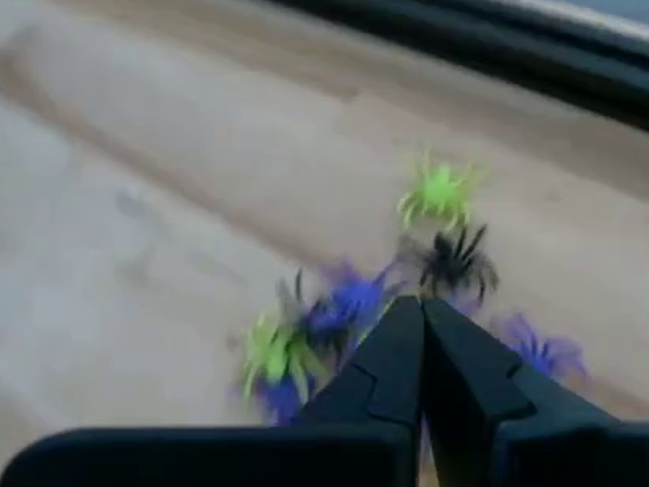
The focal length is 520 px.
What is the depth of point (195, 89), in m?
0.218
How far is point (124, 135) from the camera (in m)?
0.215
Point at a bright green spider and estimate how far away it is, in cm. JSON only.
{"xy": [280, 354], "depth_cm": 16.3}
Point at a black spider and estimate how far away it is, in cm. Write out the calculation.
Location: (456, 267)
Opposite edges: (421, 275), (489, 260)
Apparent size = √((489 − 421)² + (275 − 260)²) = 70 px
Actual size ≈ 2.3 cm
Distance from the camera = focal length × actual size / apparent size = 520 × 2.3 / 70 = 17.1 cm
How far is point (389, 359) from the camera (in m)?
0.075
